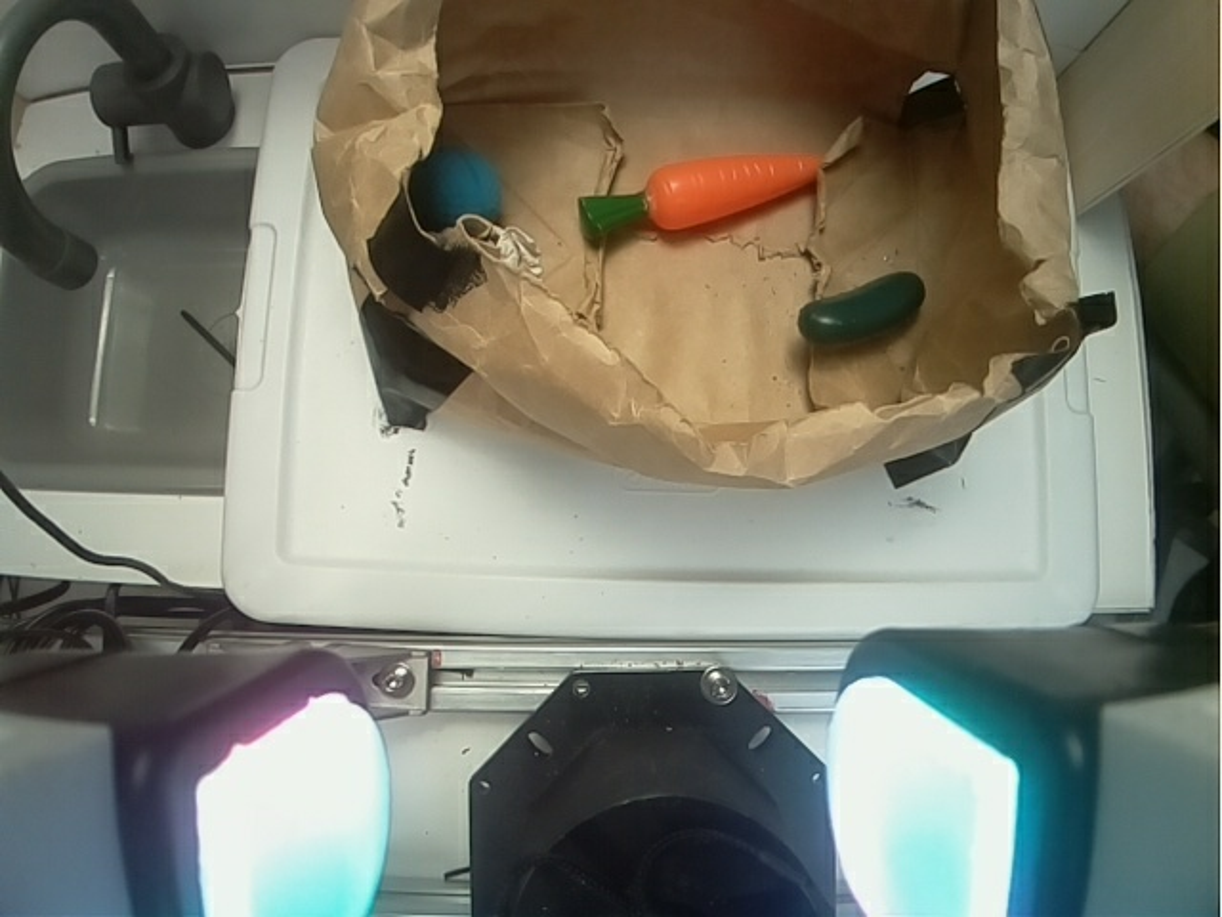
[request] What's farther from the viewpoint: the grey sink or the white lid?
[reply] the grey sink
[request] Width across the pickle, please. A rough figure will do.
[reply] 2 cm
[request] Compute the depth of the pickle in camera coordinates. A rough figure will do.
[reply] 26 cm
